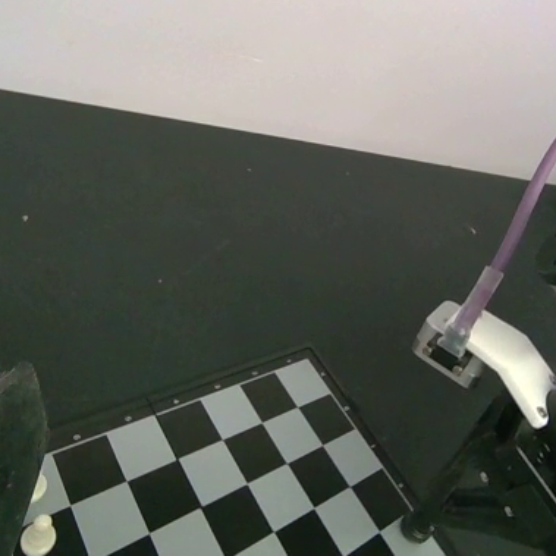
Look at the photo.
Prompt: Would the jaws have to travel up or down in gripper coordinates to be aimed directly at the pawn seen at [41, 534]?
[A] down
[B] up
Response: [A]

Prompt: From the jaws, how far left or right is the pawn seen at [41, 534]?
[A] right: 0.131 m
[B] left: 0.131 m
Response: [B]

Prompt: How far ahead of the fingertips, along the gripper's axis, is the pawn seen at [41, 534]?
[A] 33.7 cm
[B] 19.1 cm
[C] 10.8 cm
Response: [C]

